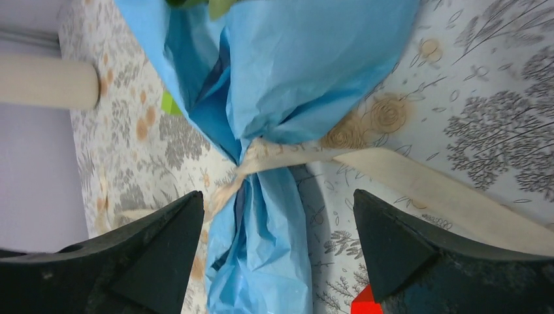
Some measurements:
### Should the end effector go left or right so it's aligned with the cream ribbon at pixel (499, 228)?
Right.

